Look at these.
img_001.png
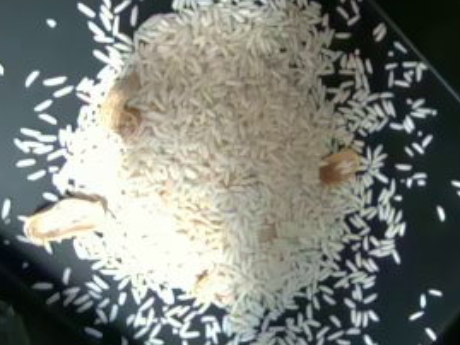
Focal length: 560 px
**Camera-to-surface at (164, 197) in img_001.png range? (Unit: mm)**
around 204 millimetres

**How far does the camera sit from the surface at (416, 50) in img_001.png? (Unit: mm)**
around 217 millimetres

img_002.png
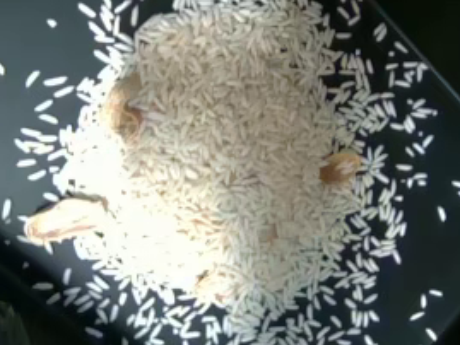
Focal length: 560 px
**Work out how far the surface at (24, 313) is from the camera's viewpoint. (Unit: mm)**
around 202 millimetres

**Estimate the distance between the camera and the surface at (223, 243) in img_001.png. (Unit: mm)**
around 211 millimetres

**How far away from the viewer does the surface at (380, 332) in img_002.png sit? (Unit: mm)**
around 231 millimetres

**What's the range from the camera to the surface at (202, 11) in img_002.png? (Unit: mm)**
around 200 millimetres

